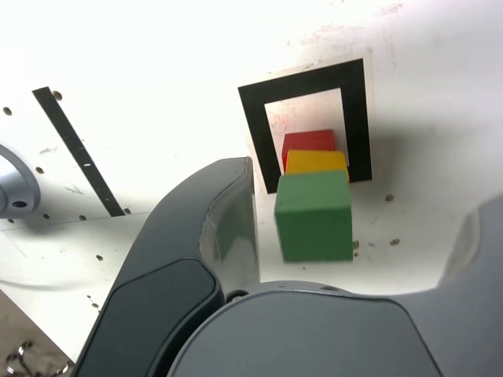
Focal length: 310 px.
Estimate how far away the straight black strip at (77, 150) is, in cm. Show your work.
Actual span ≈ 14.9 cm
Opposite edges: (39, 89), (118, 215)
Span in the image = √((118 - 39)² + (215 - 89)²) = 149 px
Distance from the camera = focal length · actual span / span in the image = 310 · 14.9 / 149 = 31.0 cm
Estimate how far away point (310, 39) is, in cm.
22.2
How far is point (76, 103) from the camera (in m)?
0.281
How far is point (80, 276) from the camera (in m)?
0.433
